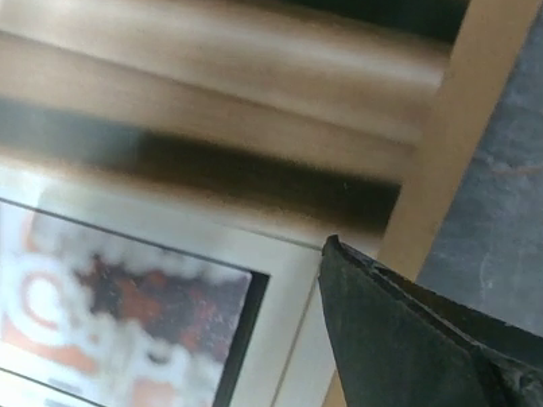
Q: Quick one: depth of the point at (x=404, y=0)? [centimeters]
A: 14.1
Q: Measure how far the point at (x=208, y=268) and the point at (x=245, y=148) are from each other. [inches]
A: 1.4
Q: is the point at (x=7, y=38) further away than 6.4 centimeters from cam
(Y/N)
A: Y
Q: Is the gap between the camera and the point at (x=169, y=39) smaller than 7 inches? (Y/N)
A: Y
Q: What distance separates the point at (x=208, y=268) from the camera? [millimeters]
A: 163
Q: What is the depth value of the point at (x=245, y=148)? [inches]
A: 6.0
